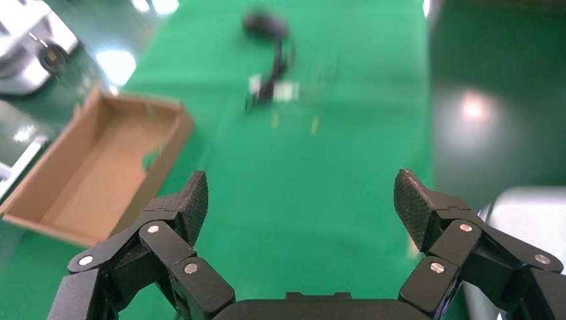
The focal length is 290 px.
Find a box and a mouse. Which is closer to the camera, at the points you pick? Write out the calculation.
Box: pixel (87, 173), depth ≈ 47.9 cm
Mouse: pixel (265, 25), depth ≈ 58.8 cm
Compare the depths: 47.9 < 58.8
Closer to the camera: box
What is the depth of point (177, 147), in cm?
46.5
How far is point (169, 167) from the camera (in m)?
0.458
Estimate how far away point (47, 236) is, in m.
0.430
